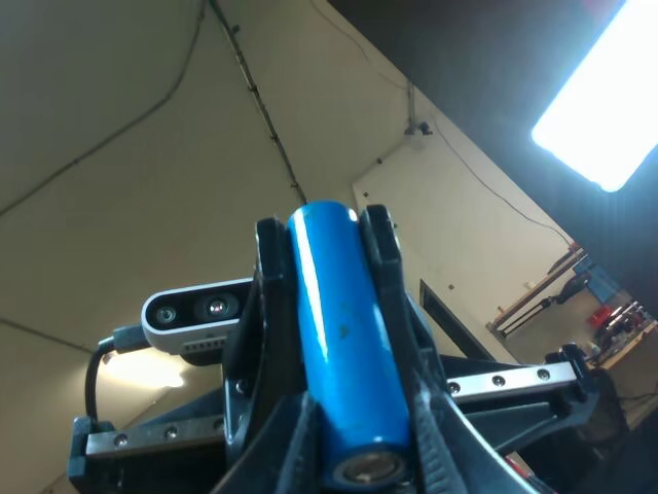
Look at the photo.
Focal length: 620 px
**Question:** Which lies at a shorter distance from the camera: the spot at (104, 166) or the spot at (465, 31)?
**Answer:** the spot at (465, 31)

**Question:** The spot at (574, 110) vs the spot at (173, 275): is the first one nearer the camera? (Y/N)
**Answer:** Y

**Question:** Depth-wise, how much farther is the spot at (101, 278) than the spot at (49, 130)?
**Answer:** 0.64m

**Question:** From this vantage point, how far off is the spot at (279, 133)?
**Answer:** 3.06m

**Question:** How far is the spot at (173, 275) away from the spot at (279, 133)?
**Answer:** 0.92m

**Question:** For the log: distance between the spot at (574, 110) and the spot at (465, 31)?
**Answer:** 0.89m

